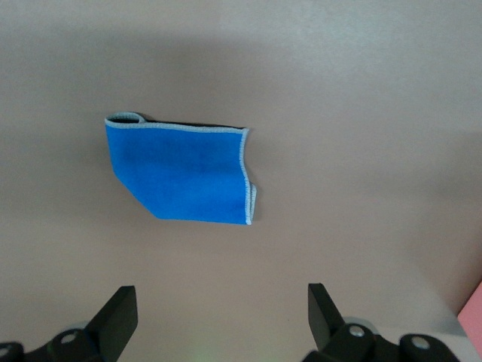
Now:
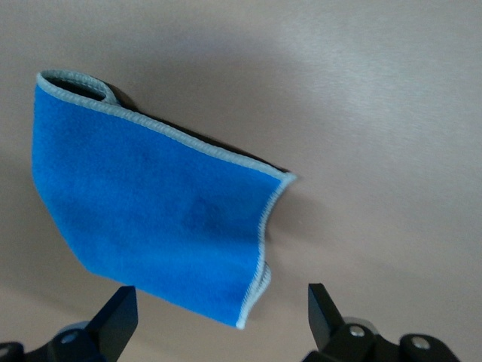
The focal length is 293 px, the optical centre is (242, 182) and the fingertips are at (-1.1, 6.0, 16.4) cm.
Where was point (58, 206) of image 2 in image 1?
[132, 184]
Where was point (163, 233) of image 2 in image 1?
[190, 180]
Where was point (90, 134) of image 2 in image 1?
[138, 141]
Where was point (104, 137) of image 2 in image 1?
[145, 140]
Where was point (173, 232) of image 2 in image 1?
[195, 178]
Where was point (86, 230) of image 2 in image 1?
[150, 193]
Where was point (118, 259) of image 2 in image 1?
[171, 204]
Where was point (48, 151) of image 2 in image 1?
[120, 157]
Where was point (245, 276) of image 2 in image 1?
[240, 192]
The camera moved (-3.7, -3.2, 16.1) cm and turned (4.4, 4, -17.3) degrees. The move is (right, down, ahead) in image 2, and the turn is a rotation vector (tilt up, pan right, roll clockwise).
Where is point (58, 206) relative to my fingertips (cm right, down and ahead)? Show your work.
Same point in image 1: (132, 184)
Lens distortion: small
Without the rotation = (132, 184) rotated by (-4.4, -4, 17.3) degrees = (110, 170)
Disparity in x = 110 − 58 = 52 px
Pixels from centre = 110 − 242 = -132 px
Depth = (focal length × move right − pixels from centre × move ahead) / disparity = (293 × (-3.7) − (-132) × 16.1) / 52 = (-1084.1 − (-2125.2)) / 52 = 1041.1 / 52 = 20.0 cm
Right of the camera ≈ -12.8 cm
Down from the camera ≈ 1.7 cm
From the fingertips = (right, down, depth) − fingertips = (-12.8, 1.7, 20.0) − (-1.1, 6.0, 16.4) = (-11.7, -4.3, 3.6) cm
If I closed now, would that point be between the fingertips? no
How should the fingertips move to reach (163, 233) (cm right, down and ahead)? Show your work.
Same point in image 1: (190, 180)
Lens distortion: small
Without the rotation = (190, 180) rotated by (-4.4, -4, 17.3) degrees = (168, 184)
Disparity in y = 184 − 233 = -49 px
Pixels from centre = 184 − 182 = 2 px
Depth = (focal length × move down − pixels from centre × move ahead) / disparity = (293 × (-3.2) − 2 × 16.1) / (-49) = (-937.6 − 32.2) / (-49) = -969.8 / (-49) = 19.8 cm
Right of the camera = (x − centre x) × depth / focal length = (163 − 242) × 19.8 / 293 = -5.3 cm
Down from the camera = (y − centre y) × depth / focal length = (233 − 182) × 19.8 / 293 = 3.4 cm
From the fingertips = (right, down, depth) − fingertips = (-5.3, 3.4, 19.8) − (-1.1, 6.0, 16.4) = (-4.2, -2.6, 3.4) cm
If I closed now, would that point be between the fingertips? no
